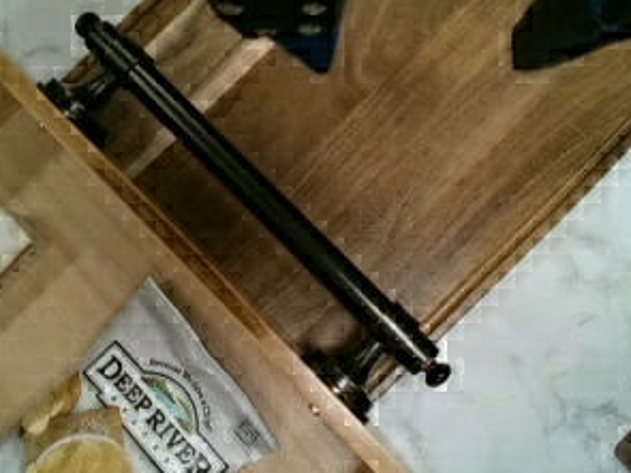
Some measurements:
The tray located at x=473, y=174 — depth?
44.5 centimetres
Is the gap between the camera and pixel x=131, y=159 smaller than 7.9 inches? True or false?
false
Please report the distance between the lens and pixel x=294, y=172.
44.8 centimetres
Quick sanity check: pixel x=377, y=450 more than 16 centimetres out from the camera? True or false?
true
